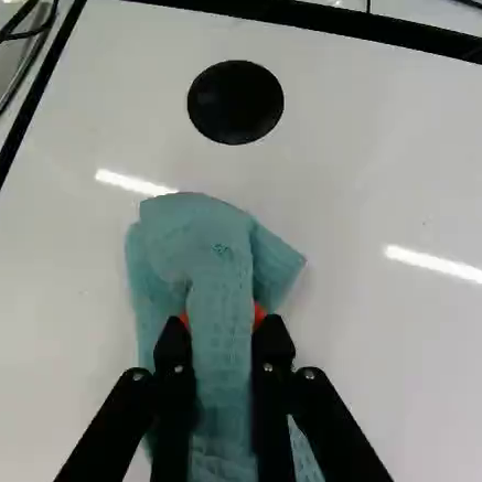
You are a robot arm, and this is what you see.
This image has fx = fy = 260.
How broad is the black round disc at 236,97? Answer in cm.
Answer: About 8.8 cm
